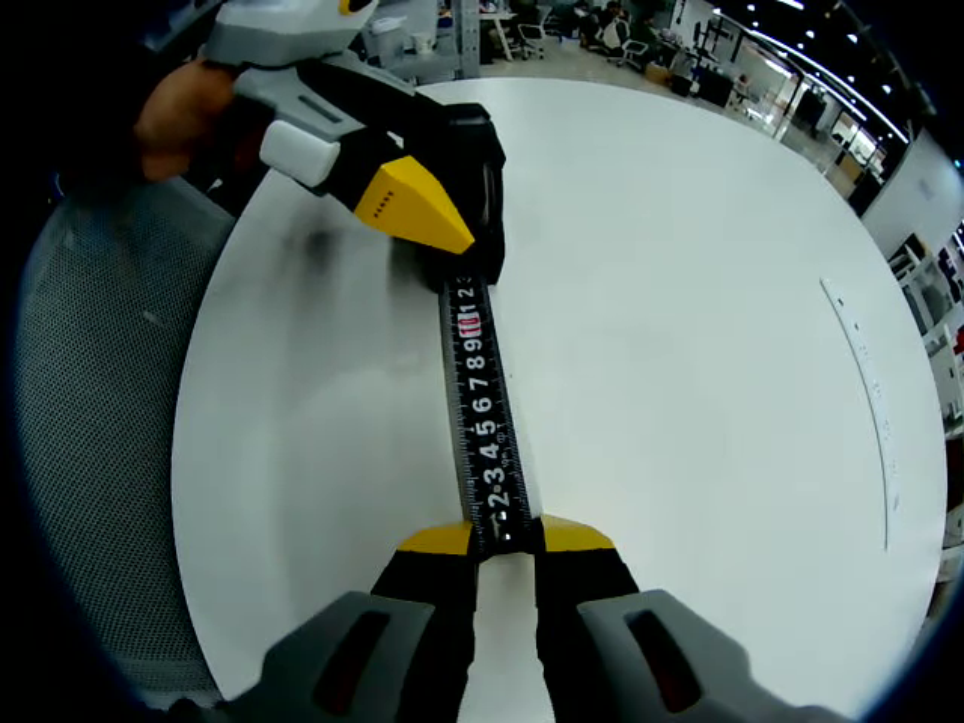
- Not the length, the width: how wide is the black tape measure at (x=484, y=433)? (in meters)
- 0.024m
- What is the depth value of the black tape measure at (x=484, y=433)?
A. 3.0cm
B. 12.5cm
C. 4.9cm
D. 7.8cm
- B
